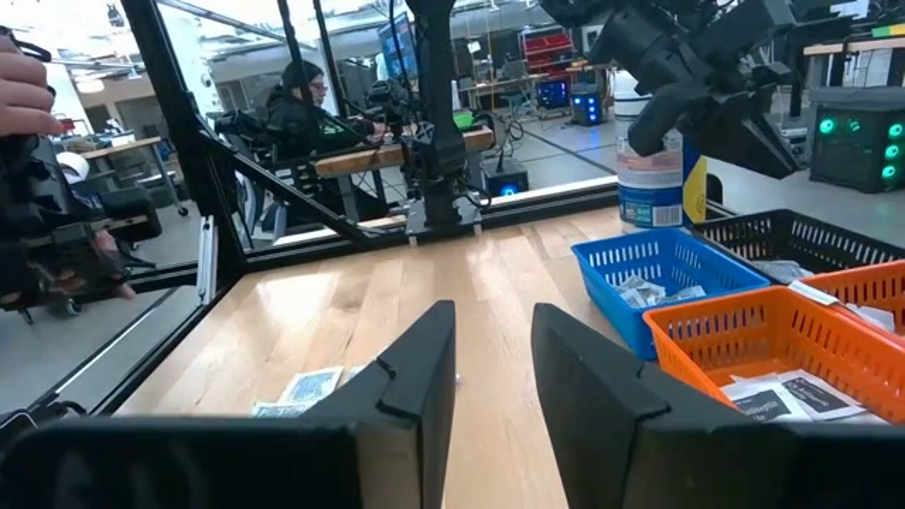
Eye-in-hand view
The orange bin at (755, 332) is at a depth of 363 mm.
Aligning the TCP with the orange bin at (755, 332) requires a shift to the right.
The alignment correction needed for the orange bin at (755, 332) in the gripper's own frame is 231 mm right and 129 mm down.
